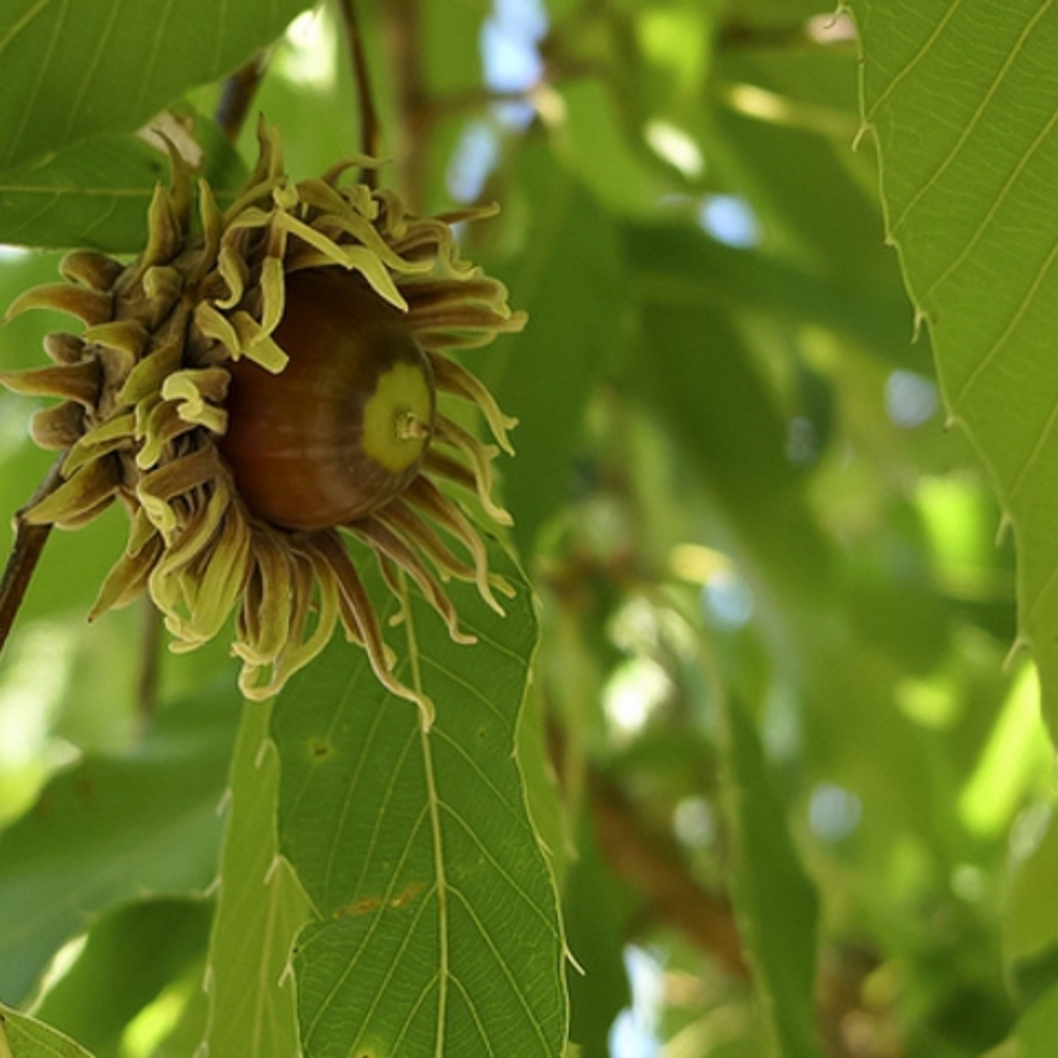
the brown acorn nut @ (329, 408) width (real) - 2 cm
